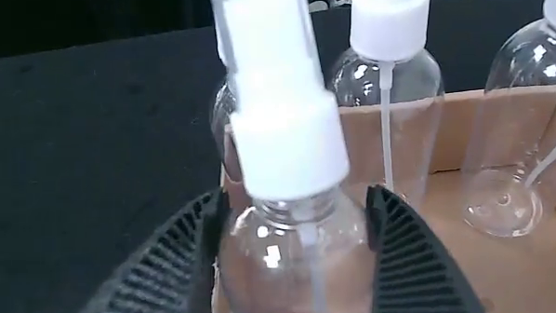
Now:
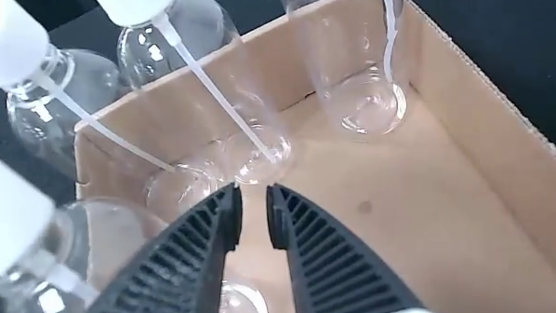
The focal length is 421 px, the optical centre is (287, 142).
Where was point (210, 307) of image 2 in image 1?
on the gripper
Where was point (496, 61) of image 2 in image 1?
out of view
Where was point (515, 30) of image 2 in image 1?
out of view
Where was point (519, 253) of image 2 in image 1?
out of view
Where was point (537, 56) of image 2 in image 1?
out of view
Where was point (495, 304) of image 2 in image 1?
out of view
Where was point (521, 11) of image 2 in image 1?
out of view
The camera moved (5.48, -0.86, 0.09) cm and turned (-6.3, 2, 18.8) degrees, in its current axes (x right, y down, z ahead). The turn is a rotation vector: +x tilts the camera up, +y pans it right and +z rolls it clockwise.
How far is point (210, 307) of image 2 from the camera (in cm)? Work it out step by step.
Same point in image 1: it moves with the camera, so can't triangulate
Depth ≈ 9.9 cm
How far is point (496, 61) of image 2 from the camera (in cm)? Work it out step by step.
Same point in image 1: out of view, so can't triangulate
Depth ≈ 20.8 cm
